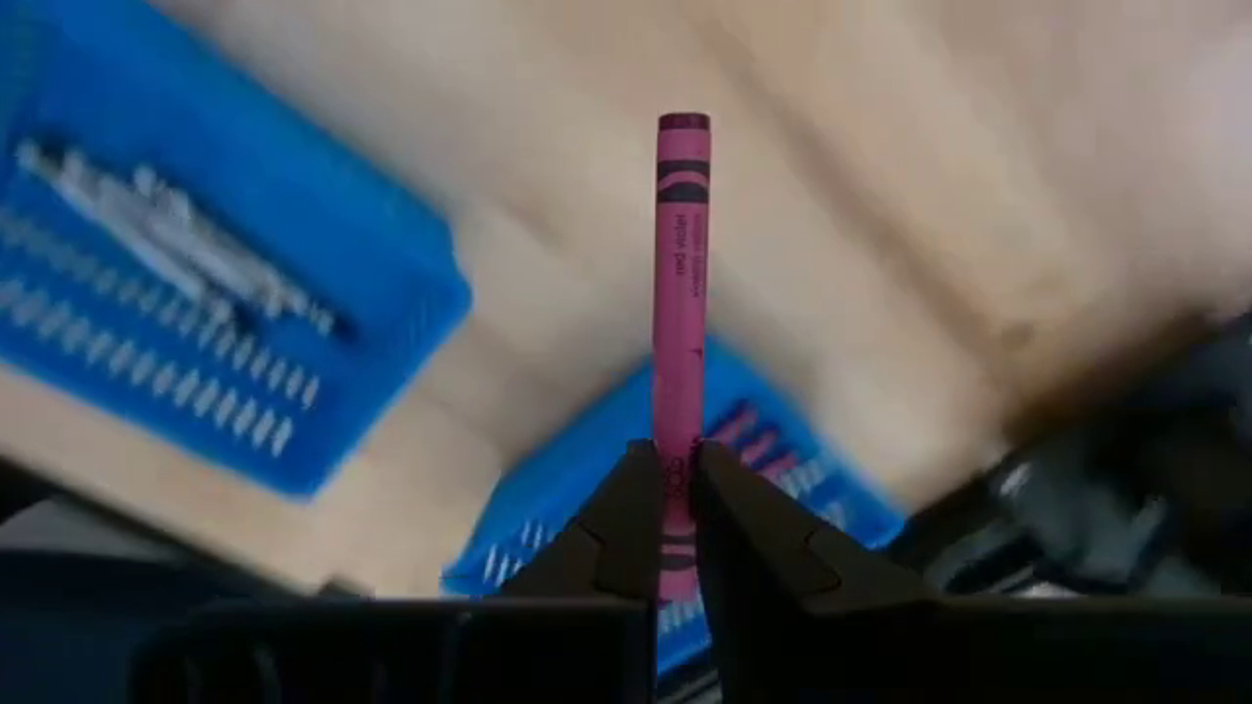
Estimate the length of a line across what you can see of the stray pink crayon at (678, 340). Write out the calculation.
True span ≈ 7.2 cm
Opposite edges: (670, 599), (685, 114)
Span in the image = sqrt((685 - 670)^2 + (599 - 114)^2) = 485 px
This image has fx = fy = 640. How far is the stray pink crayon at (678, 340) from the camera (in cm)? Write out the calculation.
Distance = focal length * true span / span in the image = 640 * 7.2 / 485 = 9.5 cm
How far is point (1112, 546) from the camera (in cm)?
29.3
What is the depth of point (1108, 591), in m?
0.30
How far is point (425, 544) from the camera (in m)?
0.33
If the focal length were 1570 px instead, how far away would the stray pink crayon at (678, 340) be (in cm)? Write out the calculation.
Distance = focal length * true span / span in the image = 1570 * 7.2 / 485 = 23.3 cm
